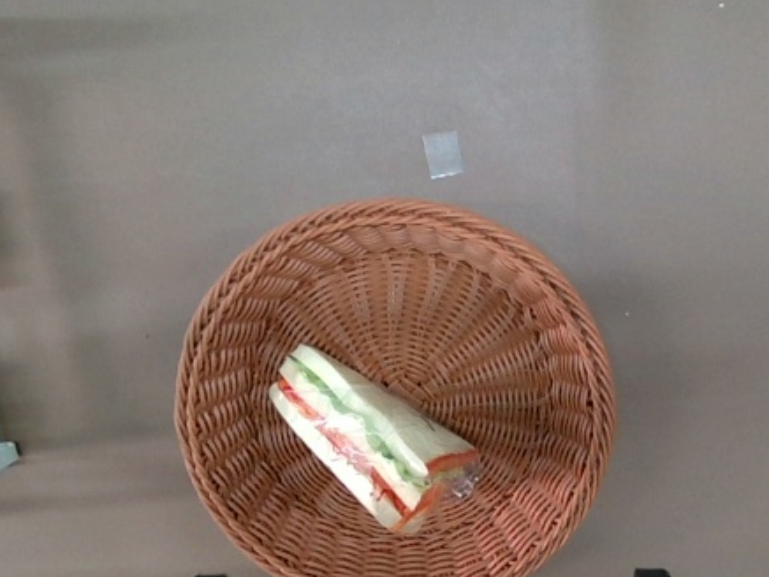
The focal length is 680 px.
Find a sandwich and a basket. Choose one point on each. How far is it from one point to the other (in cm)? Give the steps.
Sandwich: pixel (375, 458), depth ≈ 41.6 cm
Basket: pixel (263, 322), depth ≈ 48.7 cm
Offset across the image ≈ 12.4 cm
Depth offset = 48.7 − 41.6 = 7.1 cm
Total distance = √(offset across the image² + depth offset²) = √(12.4² + 7.1²) = 14.3 cm
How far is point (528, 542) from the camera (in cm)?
49.0
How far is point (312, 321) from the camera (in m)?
0.49
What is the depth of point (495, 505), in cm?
52.1
